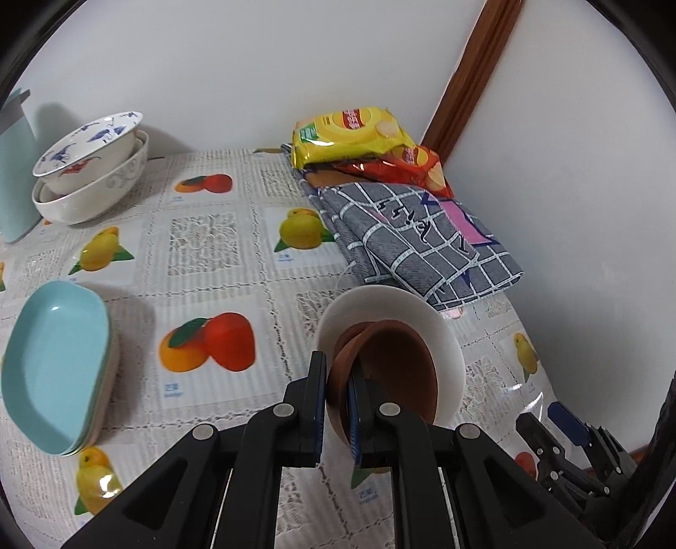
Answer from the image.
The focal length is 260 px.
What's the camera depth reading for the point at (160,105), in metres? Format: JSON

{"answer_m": 0.264}

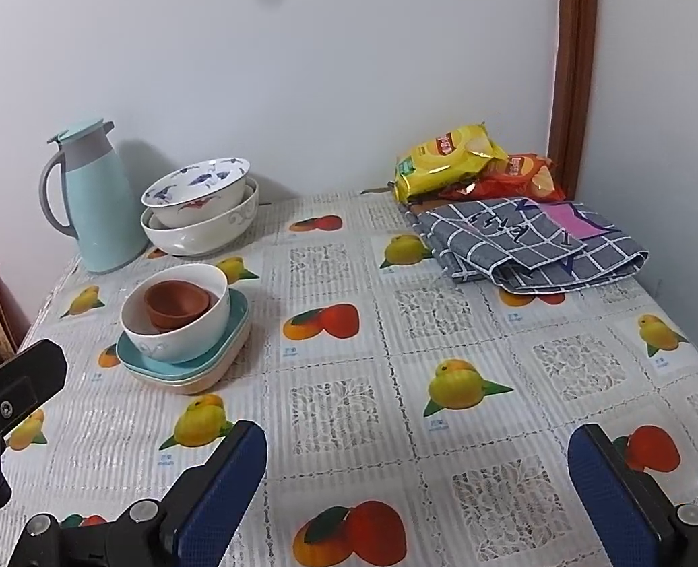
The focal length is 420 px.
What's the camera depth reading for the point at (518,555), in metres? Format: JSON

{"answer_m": 0.228}

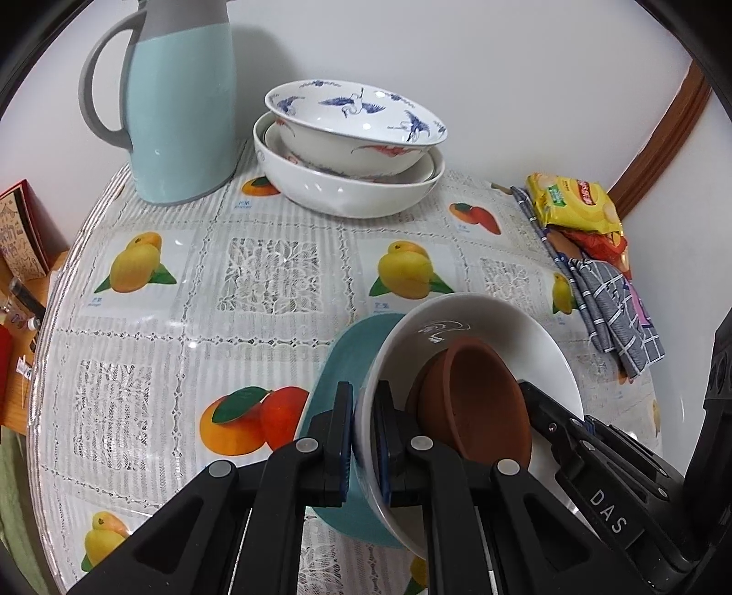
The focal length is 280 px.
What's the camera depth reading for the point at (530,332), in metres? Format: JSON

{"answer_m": 0.132}

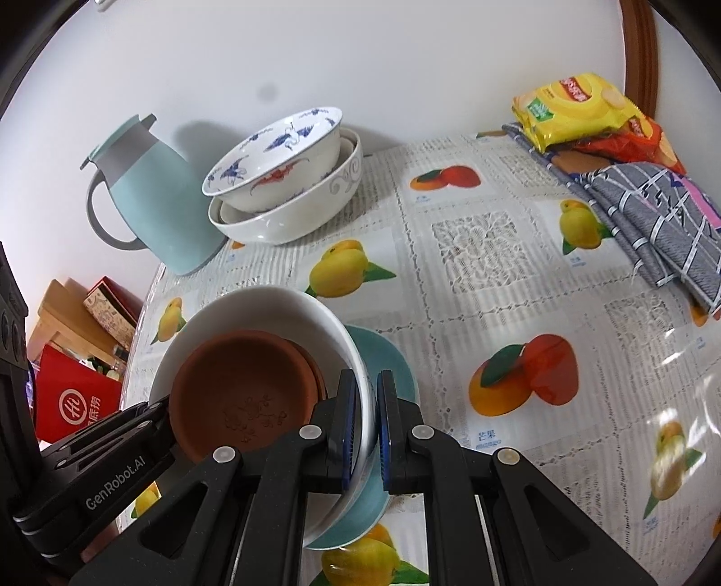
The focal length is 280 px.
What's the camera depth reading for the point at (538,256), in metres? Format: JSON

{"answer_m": 0.207}

